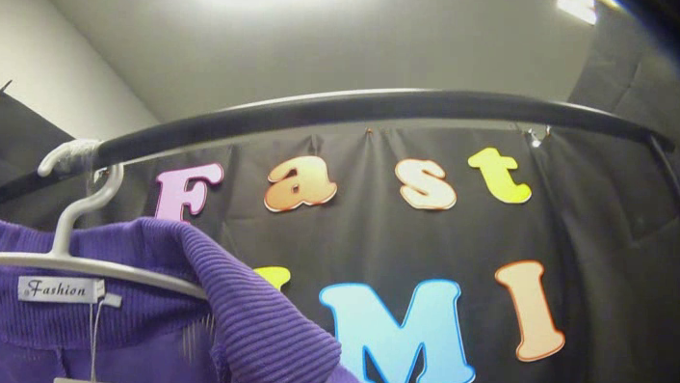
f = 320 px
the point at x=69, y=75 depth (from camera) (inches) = 46
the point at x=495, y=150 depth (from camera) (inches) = 42
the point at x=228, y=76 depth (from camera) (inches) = 78
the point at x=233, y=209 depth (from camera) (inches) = 35
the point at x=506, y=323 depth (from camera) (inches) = 24
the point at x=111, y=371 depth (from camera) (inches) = 4
